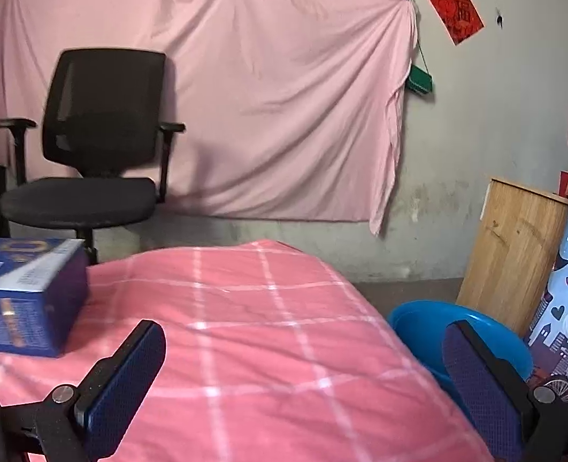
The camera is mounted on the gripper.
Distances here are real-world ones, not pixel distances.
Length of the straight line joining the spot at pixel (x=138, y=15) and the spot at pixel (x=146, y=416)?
136.1 centimetres
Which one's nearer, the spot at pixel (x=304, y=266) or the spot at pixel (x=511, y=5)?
the spot at pixel (x=304, y=266)
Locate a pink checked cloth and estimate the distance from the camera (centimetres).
(x=245, y=350), 32.0 centimetres
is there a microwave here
no
